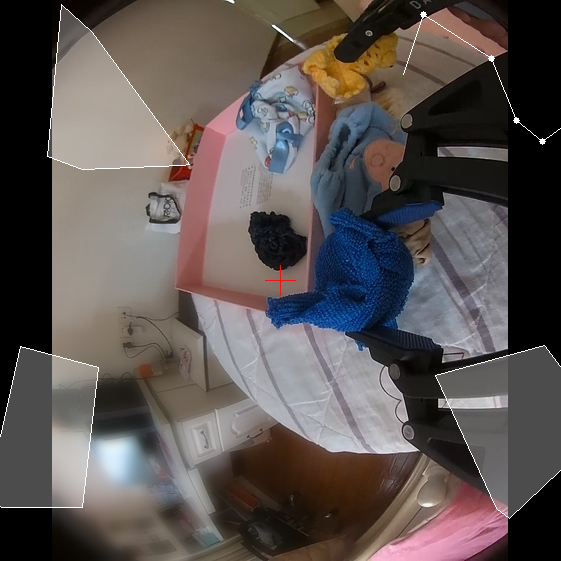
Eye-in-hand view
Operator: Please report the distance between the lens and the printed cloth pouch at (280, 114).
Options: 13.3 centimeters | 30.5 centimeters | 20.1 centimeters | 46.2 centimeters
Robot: 20.1 centimeters
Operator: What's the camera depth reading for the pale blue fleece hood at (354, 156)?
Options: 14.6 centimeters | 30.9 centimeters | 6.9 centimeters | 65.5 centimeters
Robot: 14.6 centimeters
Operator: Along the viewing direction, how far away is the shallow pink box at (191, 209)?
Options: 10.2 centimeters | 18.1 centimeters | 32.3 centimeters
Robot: 32.3 centimeters
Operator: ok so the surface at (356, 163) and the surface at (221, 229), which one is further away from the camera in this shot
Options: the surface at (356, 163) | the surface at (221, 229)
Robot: the surface at (221, 229)
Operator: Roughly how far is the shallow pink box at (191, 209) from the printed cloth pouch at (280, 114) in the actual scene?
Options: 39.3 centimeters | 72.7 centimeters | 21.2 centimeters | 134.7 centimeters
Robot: 21.2 centimeters
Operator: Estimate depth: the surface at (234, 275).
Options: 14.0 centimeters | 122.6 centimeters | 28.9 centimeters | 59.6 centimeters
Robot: 28.9 centimeters
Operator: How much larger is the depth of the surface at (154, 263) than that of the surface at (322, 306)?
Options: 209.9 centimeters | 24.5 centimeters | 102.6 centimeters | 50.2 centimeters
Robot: 102.6 centimeters
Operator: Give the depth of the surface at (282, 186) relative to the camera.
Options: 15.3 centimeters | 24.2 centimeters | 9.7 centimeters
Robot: 24.2 centimeters
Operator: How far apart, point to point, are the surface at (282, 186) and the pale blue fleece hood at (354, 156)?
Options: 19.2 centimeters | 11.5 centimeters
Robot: 11.5 centimeters
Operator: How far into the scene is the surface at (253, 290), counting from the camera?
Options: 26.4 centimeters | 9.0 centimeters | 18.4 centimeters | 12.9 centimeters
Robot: 26.4 centimeters
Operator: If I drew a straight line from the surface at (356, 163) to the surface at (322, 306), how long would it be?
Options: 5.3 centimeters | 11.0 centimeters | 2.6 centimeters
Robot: 11.0 centimeters
